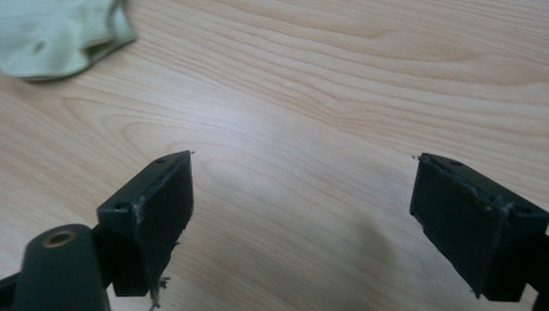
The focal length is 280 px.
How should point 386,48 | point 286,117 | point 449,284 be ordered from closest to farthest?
point 449,284 → point 286,117 → point 386,48

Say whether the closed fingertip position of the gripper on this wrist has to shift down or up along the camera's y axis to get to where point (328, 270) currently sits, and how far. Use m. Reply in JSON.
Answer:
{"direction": "down", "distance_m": 0.037}

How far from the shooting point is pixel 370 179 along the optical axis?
12.8 centimetres

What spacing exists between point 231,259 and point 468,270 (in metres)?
0.08

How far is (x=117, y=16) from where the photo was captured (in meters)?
0.18

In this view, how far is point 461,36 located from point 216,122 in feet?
0.51

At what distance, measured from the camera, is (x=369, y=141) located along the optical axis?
0.14 meters

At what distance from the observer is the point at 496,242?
0.06 m

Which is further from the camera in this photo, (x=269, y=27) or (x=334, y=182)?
(x=269, y=27)

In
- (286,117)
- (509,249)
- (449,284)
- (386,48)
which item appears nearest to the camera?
(509,249)

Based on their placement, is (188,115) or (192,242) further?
(188,115)

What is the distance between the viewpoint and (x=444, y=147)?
5.31 inches

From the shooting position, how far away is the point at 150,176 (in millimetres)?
77

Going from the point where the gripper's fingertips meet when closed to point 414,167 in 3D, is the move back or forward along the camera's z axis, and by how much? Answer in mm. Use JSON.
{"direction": "forward", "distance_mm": 18}

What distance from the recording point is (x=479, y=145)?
13.4cm

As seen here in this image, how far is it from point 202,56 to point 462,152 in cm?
15.1

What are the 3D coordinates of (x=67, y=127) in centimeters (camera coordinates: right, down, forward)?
(-11.0, -1.5, 15.0)

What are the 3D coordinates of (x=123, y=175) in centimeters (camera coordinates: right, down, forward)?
(-7.2, 0.9, 13.4)

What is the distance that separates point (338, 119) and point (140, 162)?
10.1 cm

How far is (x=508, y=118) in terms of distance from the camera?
0.14m

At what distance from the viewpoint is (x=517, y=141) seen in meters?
0.13

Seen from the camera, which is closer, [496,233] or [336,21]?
[496,233]

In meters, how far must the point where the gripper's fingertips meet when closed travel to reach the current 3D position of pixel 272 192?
0.02

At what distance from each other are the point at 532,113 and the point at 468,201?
11.3 centimetres

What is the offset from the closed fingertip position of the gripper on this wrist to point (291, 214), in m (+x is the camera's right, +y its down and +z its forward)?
(-0.001, 0.017, 0.010)

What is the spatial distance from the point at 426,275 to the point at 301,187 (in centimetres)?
6.0

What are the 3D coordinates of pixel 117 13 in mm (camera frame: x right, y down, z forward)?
(-102, -93, 183)
